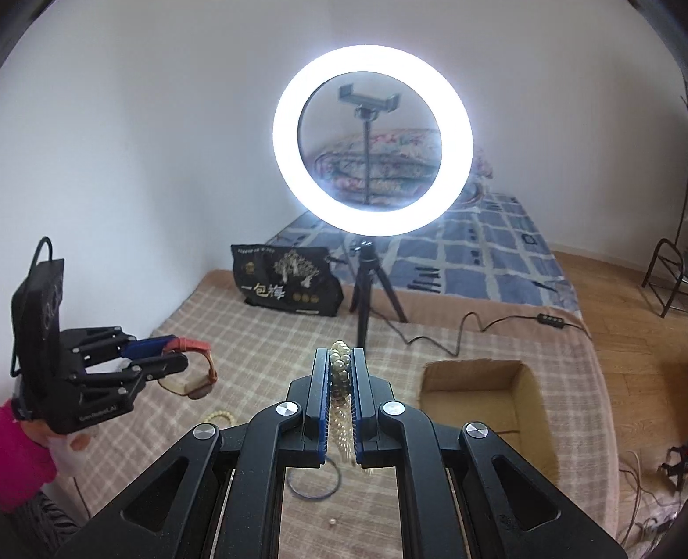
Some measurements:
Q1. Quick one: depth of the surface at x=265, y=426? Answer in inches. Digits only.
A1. 2.7

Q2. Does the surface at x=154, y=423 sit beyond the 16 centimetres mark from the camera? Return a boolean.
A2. true

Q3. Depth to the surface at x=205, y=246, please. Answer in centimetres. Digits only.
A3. 68.6

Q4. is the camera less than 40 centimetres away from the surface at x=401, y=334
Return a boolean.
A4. false

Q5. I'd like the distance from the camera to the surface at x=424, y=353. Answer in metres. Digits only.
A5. 0.442

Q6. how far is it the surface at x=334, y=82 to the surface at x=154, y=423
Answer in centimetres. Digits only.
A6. 58.3

